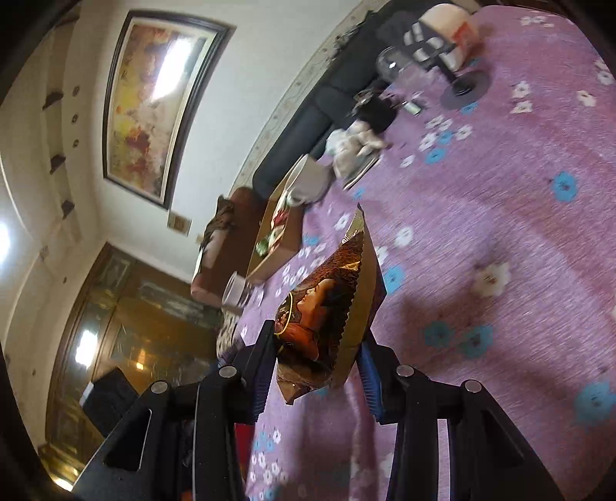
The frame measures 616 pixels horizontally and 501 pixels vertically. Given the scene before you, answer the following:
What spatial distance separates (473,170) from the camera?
6.03 inches

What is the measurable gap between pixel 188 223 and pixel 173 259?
938 millimetres

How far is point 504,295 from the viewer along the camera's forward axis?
0.351 ft

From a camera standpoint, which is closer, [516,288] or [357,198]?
[516,288]

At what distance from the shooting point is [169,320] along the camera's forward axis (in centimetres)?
279.9

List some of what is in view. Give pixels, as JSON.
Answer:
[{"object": "white jar", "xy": [450, 34]}]

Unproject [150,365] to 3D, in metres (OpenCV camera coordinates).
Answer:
(-2.138, 1.302, 2.348)

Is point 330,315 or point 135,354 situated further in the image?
point 135,354

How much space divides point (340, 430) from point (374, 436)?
39mm

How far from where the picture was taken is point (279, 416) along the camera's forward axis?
0.834 feet

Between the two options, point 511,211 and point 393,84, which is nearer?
point 511,211

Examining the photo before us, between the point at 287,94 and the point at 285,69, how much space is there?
0.186 metres

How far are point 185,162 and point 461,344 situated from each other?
220.9 cm

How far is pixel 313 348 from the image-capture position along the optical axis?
10.2 centimetres

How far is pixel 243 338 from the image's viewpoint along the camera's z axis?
0.488 metres

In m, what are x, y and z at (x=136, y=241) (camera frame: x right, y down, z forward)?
(-2.529, -0.344, 2.661)

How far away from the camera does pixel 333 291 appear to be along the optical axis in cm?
10.5

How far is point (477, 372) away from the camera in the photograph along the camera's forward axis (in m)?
0.103
